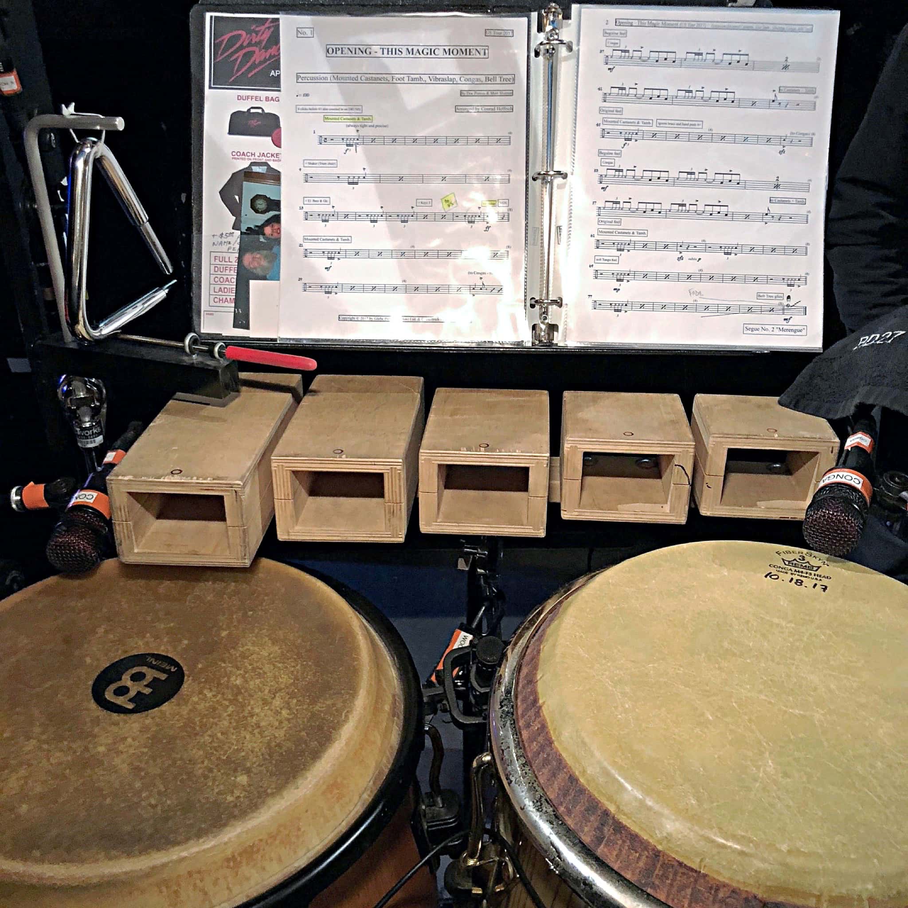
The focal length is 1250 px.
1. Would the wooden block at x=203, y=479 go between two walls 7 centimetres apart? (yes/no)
No.
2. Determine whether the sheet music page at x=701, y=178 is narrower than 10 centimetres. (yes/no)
No.
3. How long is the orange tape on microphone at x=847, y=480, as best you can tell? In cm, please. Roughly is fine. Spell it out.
Four centimetres.
